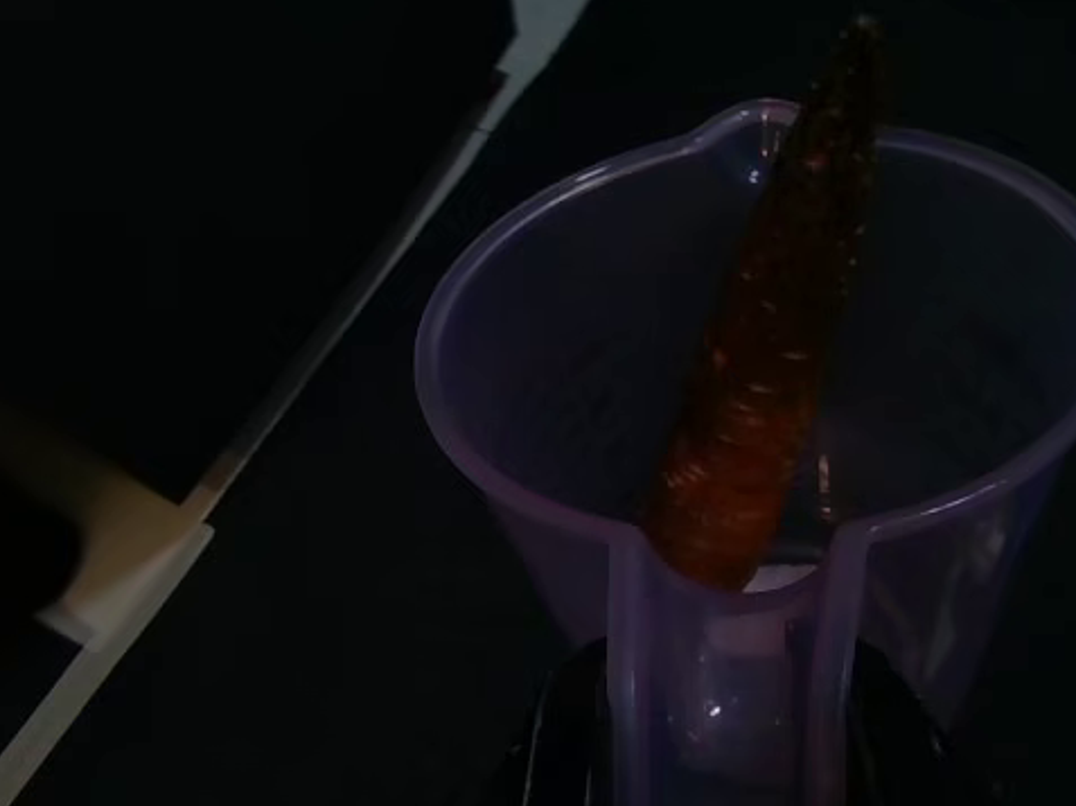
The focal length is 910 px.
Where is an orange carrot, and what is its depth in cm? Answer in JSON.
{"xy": [768, 333], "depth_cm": 10.7}
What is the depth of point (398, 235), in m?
0.74
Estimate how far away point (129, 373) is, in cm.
53.2
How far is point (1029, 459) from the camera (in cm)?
10.1
